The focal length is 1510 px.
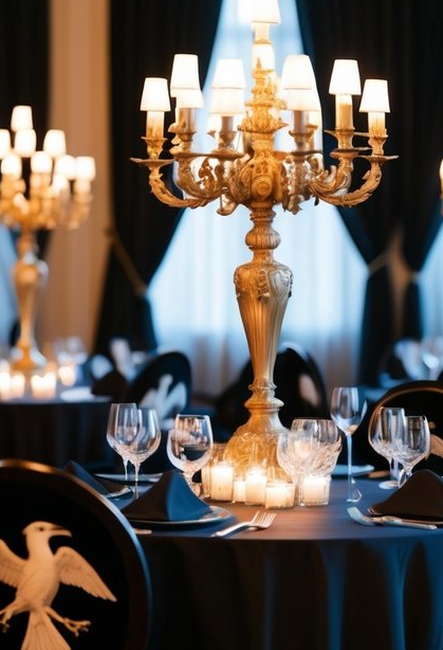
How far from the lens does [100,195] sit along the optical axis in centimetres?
923

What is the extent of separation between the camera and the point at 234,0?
929cm

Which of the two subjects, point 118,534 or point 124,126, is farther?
point 124,126

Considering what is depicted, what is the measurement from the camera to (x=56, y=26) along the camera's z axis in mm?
9238

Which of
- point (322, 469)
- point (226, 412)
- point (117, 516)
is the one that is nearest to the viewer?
point (117, 516)

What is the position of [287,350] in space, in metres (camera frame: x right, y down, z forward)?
(0.29, 0.12, 6.73)

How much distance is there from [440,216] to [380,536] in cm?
586

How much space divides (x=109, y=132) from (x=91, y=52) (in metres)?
0.51

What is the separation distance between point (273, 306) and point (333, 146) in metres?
5.26

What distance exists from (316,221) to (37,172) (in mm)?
2857

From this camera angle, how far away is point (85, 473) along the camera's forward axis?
3757mm

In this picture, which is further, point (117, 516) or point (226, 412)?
point (226, 412)

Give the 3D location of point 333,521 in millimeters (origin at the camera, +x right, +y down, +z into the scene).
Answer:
(264, 461, 3561)

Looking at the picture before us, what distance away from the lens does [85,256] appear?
9.22 metres

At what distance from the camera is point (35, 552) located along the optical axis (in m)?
3.08

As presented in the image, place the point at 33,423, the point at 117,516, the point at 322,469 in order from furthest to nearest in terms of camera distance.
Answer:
the point at 33,423 → the point at 322,469 → the point at 117,516

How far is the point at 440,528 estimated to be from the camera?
3.45 m

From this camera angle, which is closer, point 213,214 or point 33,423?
point 33,423

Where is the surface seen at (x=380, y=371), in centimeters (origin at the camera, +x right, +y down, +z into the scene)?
(95, 27, 903)

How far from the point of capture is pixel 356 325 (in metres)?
9.28

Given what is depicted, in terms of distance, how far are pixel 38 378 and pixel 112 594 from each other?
3925 mm

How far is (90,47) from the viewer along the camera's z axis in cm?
927

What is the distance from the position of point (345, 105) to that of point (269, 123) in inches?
8.0
